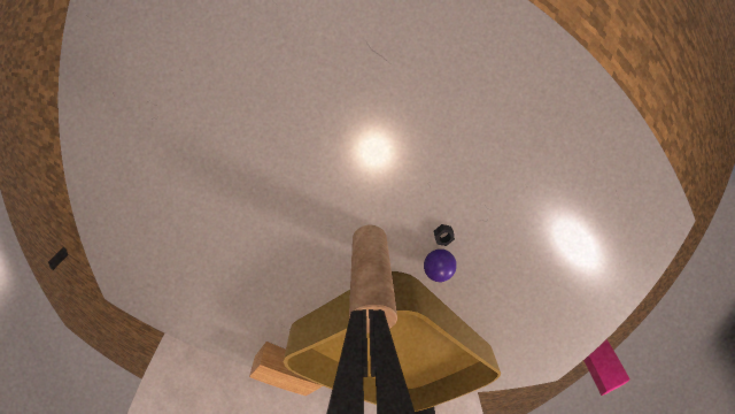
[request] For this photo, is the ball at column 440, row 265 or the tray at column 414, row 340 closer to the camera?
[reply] That's the ball.
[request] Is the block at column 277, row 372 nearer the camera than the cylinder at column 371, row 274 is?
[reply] no
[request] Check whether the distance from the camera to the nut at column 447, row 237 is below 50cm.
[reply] yes
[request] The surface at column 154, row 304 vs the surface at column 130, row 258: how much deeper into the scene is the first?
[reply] I'd say 4.3cm.
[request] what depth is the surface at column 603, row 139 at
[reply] Maybe 18.0cm.
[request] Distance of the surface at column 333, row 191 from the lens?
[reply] 20.4cm, roughly.
